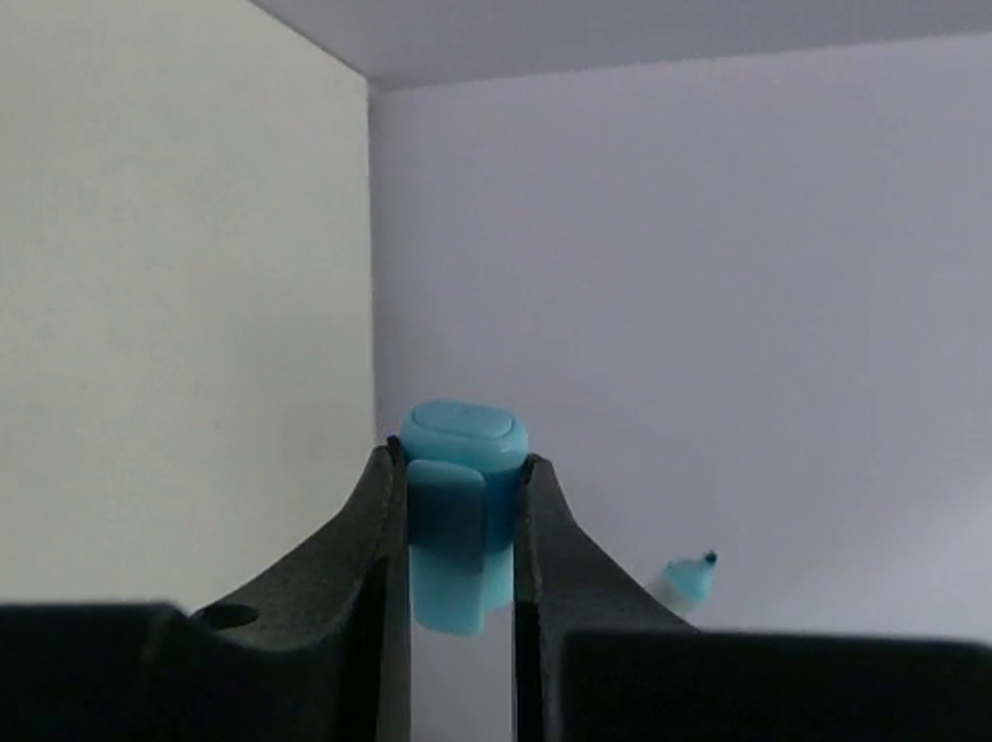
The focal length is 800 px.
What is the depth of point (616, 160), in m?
0.804
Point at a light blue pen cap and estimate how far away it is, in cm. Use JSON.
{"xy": [465, 448], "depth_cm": 13.5}
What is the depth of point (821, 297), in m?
0.764
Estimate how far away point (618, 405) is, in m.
0.822
